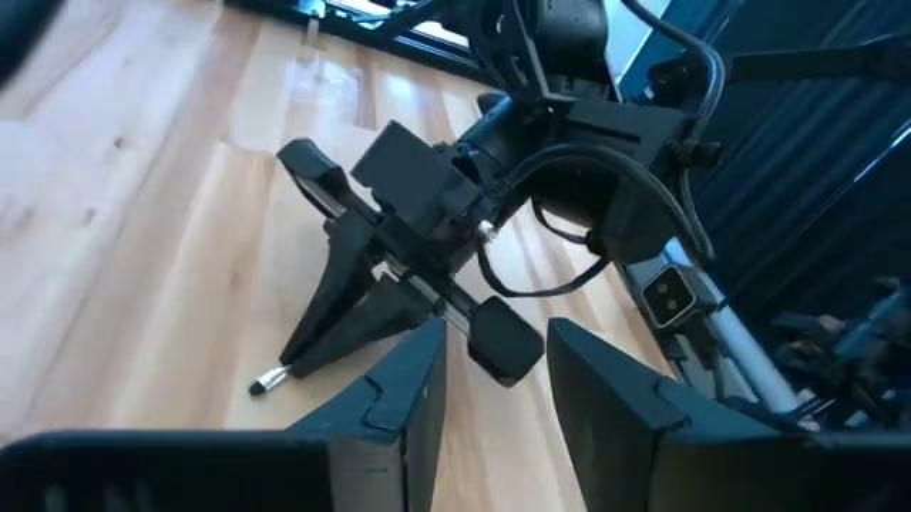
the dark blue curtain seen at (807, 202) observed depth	188.2 cm
